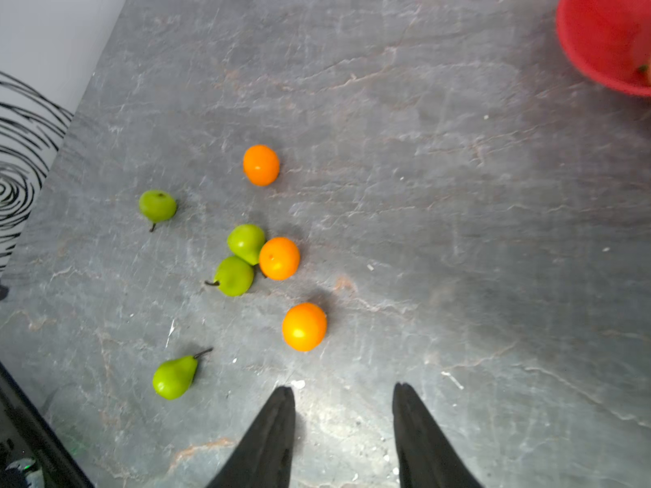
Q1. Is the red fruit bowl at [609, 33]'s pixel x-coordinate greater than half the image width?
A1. yes

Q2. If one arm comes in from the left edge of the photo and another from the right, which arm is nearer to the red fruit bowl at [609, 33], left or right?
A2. right

